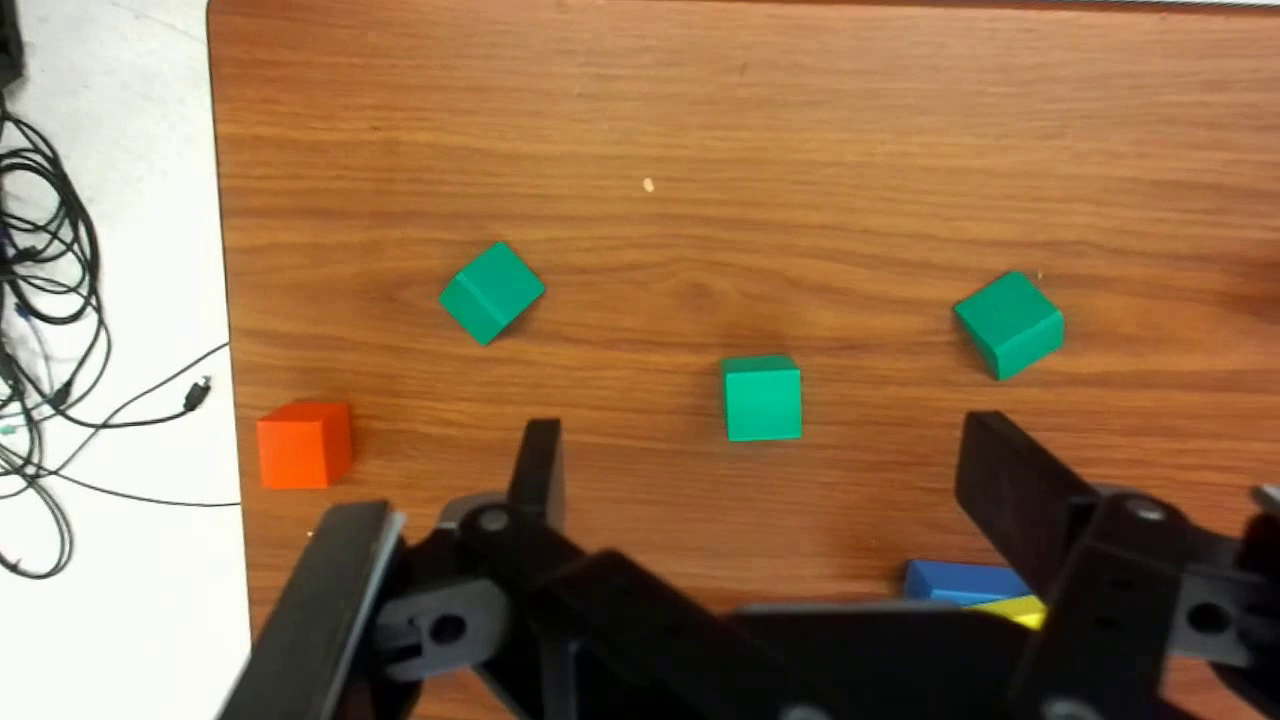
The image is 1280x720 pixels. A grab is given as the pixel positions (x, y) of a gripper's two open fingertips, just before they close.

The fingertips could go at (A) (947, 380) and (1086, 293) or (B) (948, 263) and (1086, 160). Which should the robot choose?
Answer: A

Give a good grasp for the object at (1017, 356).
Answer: [[950, 358], [1067, 292]]

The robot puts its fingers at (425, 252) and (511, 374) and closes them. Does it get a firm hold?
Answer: Yes

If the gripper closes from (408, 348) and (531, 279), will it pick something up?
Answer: No

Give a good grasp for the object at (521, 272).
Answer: [[451, 249], [532, 337]]

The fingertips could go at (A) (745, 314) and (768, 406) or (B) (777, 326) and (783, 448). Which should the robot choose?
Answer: B

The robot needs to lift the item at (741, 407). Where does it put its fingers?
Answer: [[699, 393], [816, 386]]

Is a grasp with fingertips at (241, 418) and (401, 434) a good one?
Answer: Yes

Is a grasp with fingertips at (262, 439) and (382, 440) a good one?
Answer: Yes

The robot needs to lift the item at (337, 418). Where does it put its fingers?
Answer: [[244, 421], [399, 451]]

